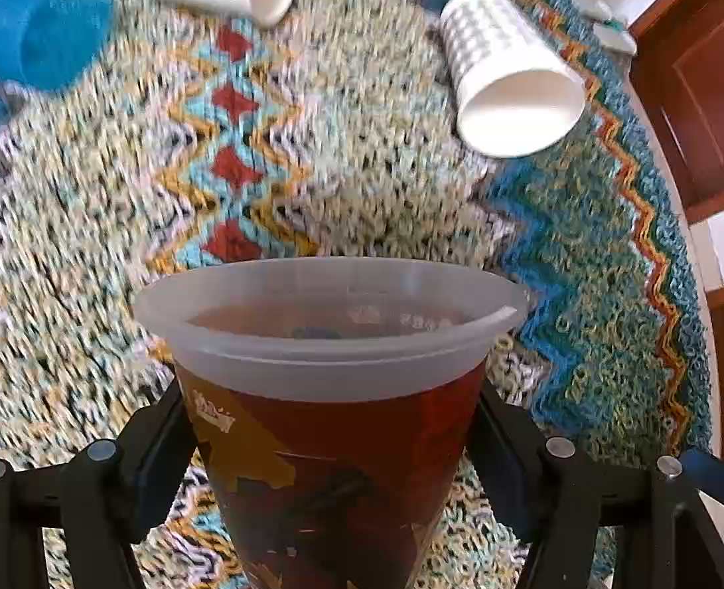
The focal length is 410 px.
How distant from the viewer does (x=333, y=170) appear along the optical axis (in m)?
0.19

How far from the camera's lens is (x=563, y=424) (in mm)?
197

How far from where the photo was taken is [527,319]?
0.20 metres

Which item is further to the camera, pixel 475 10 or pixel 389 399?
pixel 475 10

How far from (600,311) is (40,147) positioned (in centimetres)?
32.4

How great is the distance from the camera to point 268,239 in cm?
17.3

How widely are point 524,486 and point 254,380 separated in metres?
0.06

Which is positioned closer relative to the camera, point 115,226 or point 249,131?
point 115,226

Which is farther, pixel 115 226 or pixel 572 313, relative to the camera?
pixel 572 313

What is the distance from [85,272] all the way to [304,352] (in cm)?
14.2

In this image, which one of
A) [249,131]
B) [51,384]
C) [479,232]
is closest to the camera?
[51,384]

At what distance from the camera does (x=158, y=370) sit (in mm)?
151

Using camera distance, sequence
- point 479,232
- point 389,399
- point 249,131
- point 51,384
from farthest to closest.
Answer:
point 479,232 → point 249,131 → point 51,384 → point 389,399

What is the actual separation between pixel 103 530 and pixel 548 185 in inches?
10.13

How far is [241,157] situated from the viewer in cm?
17.5

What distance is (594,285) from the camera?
0.723 feet

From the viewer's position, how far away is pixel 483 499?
0.18 m

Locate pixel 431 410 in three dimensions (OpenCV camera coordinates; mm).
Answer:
(13, 21, 71)

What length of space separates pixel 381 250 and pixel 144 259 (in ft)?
0.35

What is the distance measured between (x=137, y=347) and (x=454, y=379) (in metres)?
0.13

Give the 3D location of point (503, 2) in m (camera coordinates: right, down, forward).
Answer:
(0.086, -0.164, 0.180)

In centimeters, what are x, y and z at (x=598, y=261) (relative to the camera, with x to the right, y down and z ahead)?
(14.8, -1.7, 22.4)

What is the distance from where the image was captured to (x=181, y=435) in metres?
0.09
